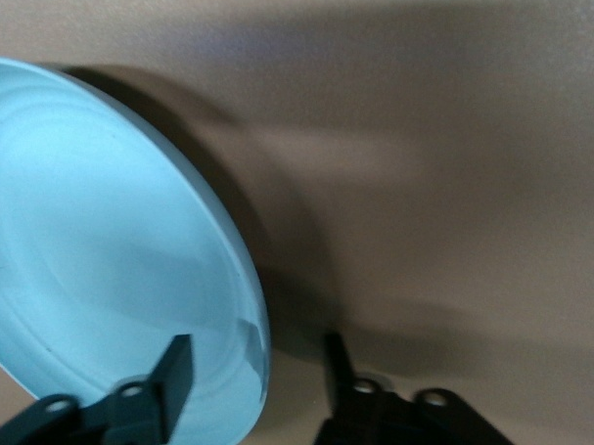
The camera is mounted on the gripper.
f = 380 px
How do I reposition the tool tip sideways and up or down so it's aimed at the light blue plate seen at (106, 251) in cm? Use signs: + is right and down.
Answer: -7.7, -3.7
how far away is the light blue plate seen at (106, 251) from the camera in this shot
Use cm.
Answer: 18.8
